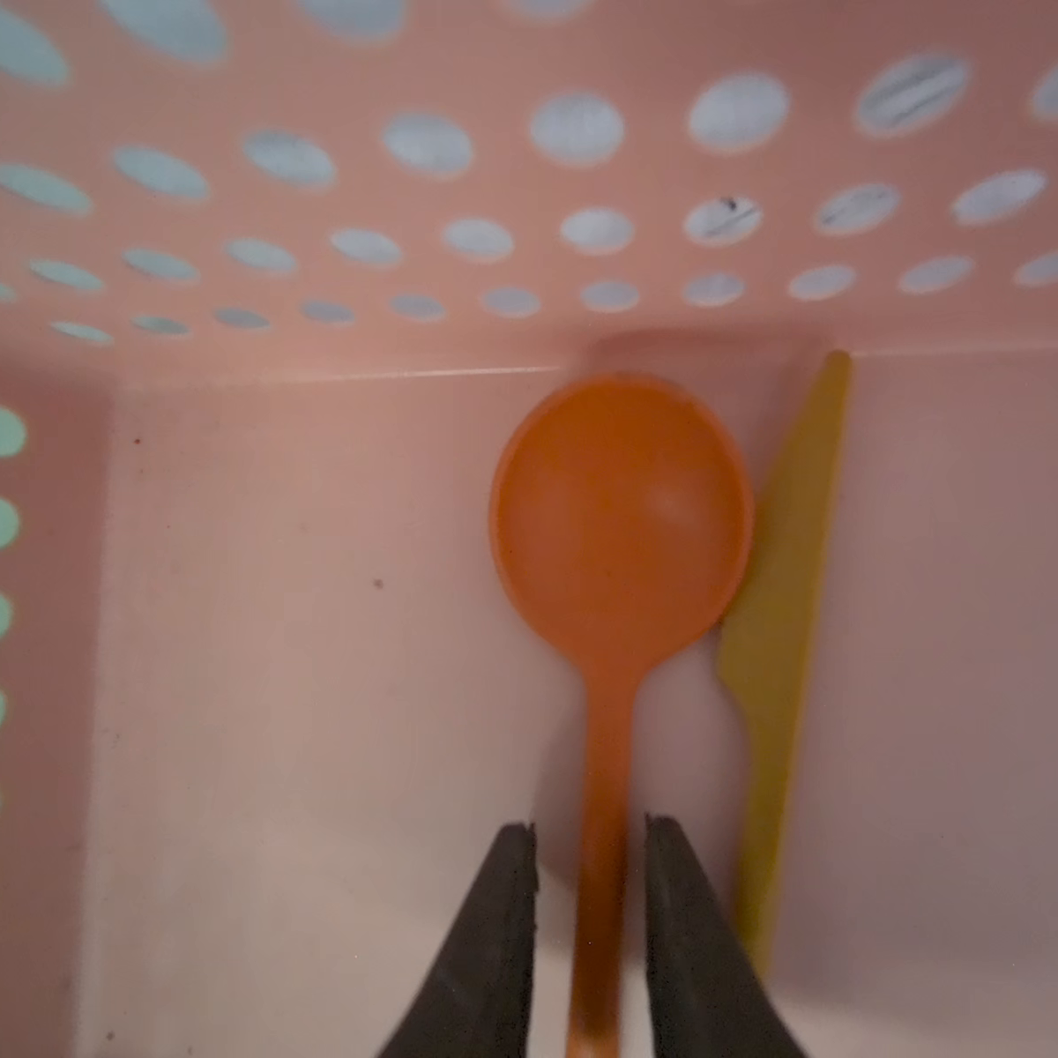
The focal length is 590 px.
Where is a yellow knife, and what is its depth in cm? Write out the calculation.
Pixel: (782, 642)
Opposite edges: (715, 652), (810, 665)
Size in the image = √((810 - 715)² + (665 - 652)²) = 96 px
Real size ≈ 1.4 cm
Depth = focal length · real size / size in the image = 590 · 1.4 / 96 = 8.6 cm
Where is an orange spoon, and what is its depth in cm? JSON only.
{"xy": [619, 512], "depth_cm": 9.0}
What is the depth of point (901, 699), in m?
0.093
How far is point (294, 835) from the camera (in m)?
0.106
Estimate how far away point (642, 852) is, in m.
0.096
